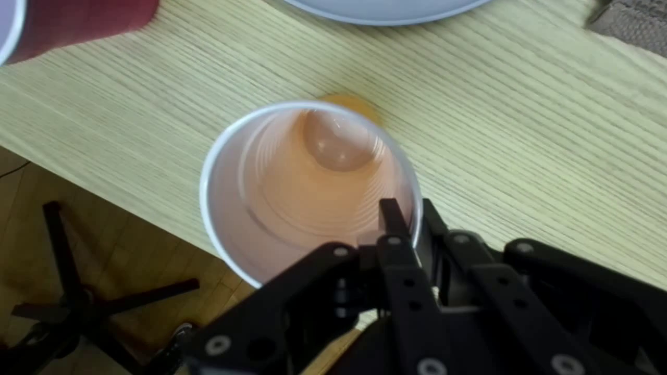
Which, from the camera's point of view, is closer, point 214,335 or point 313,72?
point 214,335

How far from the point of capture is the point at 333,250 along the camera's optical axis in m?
0.120

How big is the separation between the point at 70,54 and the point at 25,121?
7.3 cm

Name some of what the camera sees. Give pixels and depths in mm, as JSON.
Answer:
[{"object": "cup", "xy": [297, 203], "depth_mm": 219}]

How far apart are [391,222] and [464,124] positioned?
133 mm

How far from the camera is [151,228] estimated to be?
1.193 metres

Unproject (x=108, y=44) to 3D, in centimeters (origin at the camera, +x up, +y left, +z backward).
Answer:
(9.8, 15.5, -26.1)

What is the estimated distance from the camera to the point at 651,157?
0.788 feet

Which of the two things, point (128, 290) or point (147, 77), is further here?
point (128, 290)

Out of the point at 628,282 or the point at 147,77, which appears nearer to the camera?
the point at 628,282

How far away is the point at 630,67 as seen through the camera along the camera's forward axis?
0.730 ft

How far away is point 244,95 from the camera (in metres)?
0.262

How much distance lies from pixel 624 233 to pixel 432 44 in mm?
185

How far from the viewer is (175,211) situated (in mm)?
309

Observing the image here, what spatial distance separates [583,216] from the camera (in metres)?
0.262

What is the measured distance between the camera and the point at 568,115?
238mm

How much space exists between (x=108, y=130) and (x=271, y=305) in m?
0.256

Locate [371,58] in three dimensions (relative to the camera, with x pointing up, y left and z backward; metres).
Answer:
(0.082, -0.022, -0.241)
